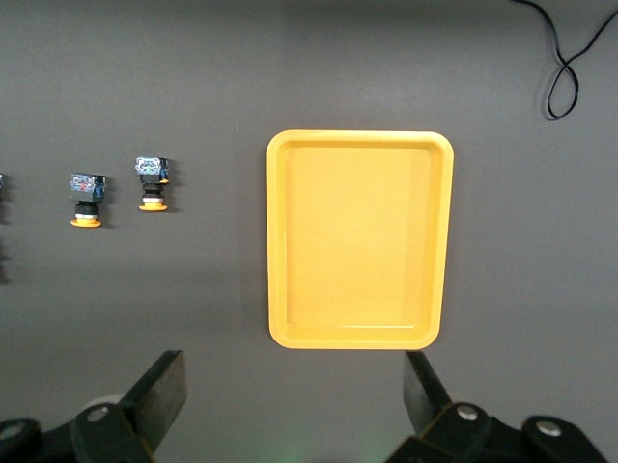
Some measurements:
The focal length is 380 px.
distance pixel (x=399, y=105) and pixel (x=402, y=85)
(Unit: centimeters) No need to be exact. 3cm.
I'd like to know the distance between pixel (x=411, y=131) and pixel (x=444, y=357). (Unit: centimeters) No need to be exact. 37cm.
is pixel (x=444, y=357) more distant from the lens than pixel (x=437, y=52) Yes.
